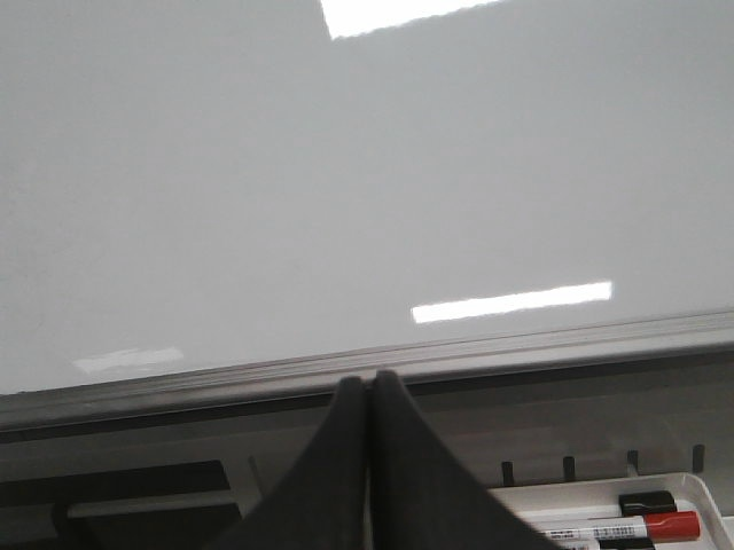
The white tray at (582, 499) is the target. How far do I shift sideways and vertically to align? Move the gripper 141 mm to the right and 206 mm down.
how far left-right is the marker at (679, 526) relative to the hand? Roughly 189 mm to the right.
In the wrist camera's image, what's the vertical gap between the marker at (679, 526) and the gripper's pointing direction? Go 201 mm down.
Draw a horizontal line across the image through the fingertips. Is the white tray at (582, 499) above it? No.
